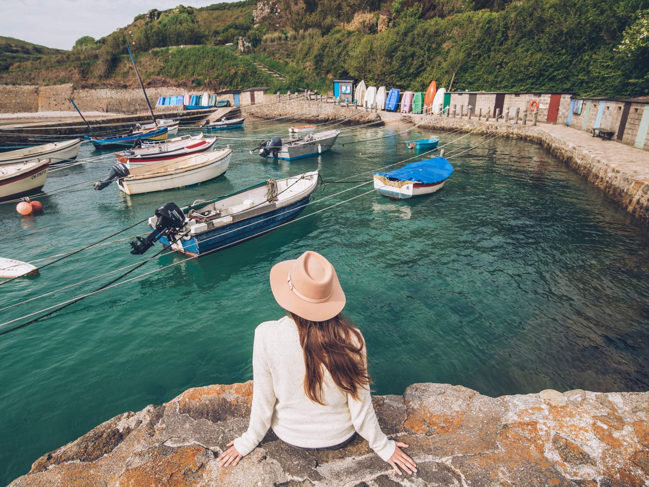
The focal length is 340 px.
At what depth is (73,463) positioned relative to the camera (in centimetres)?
299

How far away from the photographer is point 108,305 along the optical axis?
30.0 ft

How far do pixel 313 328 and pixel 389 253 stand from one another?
930 centimetres

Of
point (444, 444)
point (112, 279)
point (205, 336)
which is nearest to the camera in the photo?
point (444, 444)

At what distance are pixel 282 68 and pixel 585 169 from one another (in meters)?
51.1

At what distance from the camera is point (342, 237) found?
12706 millimetres

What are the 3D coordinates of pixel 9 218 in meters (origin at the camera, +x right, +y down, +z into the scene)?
(-15.28, -1.21, 16.12)

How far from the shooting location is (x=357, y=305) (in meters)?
8.71

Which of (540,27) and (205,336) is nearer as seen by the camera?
(205,336)

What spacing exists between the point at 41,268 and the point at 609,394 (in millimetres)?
13638

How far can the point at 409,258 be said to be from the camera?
1101 cm

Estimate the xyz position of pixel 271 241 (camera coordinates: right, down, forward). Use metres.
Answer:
(-2.00, -0.07, 12.83)

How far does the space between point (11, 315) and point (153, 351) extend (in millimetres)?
4709

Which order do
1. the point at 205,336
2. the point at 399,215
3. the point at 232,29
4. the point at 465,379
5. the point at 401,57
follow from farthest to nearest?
the point at 232,29
the point at 401,57
the point at 399,215
the point at 205,336
the point at 465,379

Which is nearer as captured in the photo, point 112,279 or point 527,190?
point 112,279

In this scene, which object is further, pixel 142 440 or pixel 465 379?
pixel 465 379

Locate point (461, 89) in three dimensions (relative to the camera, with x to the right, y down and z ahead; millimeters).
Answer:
(15262, -17117, 38592)

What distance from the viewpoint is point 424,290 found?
922cm

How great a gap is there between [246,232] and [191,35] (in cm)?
7215

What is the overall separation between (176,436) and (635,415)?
431 centimetres

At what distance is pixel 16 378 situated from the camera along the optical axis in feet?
22.5

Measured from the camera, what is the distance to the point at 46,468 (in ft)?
9.85

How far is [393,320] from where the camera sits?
815 cm
